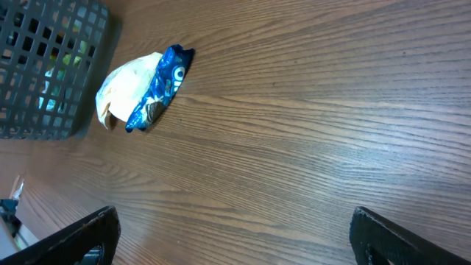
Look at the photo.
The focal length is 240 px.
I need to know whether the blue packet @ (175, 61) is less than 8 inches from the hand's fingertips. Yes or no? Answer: No
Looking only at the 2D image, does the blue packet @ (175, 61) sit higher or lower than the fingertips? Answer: Higher
